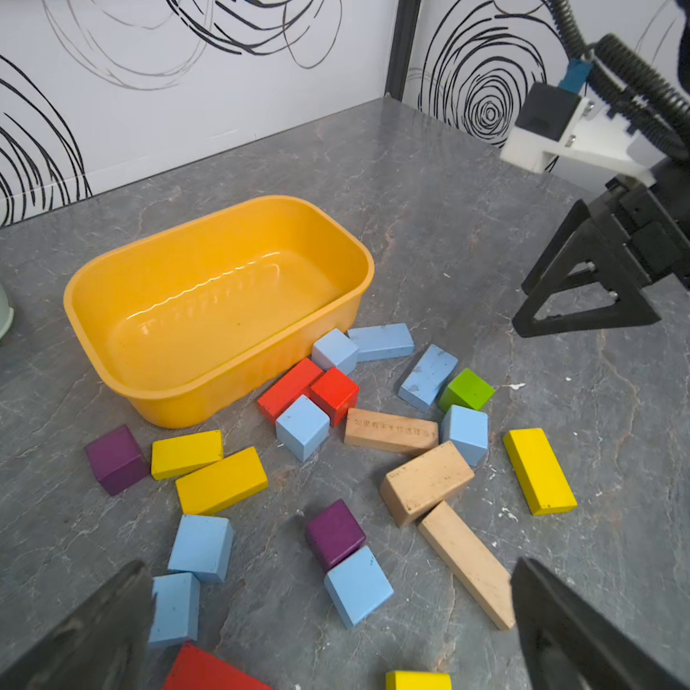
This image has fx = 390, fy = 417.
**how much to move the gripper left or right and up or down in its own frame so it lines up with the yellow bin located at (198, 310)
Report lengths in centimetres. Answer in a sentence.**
The alignment correction needed for the yellow bin located at (198, 310) in the gripper's own frame is 13.3 centimetres left and 5.5 centimetres down.

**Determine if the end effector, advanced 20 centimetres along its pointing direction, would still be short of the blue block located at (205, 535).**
no

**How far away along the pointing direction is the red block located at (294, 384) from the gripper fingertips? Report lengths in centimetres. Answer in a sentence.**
In the pointing direction, the distance still to close between the jaws and the red block located at (294, 384) is 21.9 centimetres.

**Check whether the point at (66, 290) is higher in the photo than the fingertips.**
Yes.

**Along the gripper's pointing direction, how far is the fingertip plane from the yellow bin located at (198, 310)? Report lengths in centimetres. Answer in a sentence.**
Ignoring sideways offset, the yellow bin located at (198, 310) is ahead of the fingertips along the gripper's axis by 29.9 centimetres.

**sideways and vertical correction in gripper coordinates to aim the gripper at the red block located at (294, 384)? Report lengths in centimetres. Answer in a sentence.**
To center the red block located at (294, 384) on the tool axis, the gripper moves 3.1 centimetres left and 8.7 centimetres down.

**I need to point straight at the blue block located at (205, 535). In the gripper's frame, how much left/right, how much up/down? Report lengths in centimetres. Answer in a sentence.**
The alignment correction needed for the blue block located at (205, 535) in the gripper's own frame is 7.8 centimetres left and 11.8 centimetres down.

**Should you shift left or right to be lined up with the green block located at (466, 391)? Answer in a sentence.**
The green block located at (466, 391) lies to the gripper's right.

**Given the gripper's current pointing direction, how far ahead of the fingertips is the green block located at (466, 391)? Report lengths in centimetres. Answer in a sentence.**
Only counting the approach direction, the green block located at (466, 391) is forward of the fingertip plane by 20.5 centimetres.

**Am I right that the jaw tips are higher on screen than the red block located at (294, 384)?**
No.

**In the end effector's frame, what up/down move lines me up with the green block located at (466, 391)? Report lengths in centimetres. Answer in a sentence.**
The up/down offset of the green block located at (466, 391) from the tool axis, in the tool frame, is 8.5 centimetres down.

